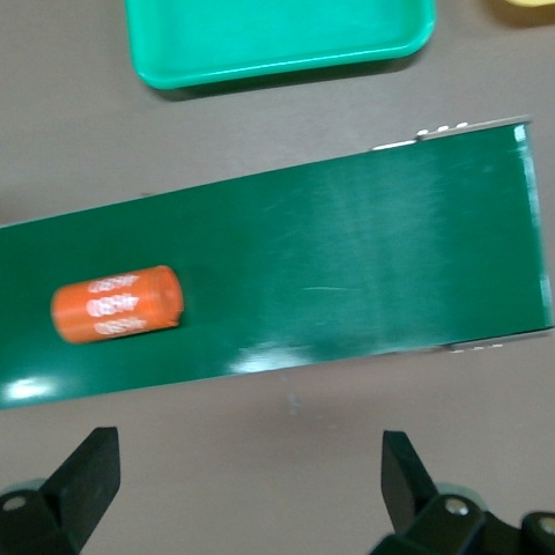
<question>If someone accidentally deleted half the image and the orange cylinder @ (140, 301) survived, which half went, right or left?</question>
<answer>right</answer>
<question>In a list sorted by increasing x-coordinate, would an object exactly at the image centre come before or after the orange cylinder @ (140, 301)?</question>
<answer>after</answer>
